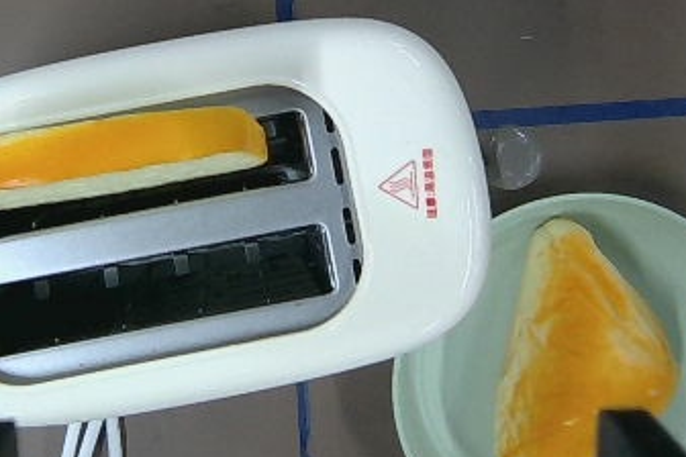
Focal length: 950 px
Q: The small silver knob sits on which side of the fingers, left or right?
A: right
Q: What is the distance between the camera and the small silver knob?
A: ~36.2 cm
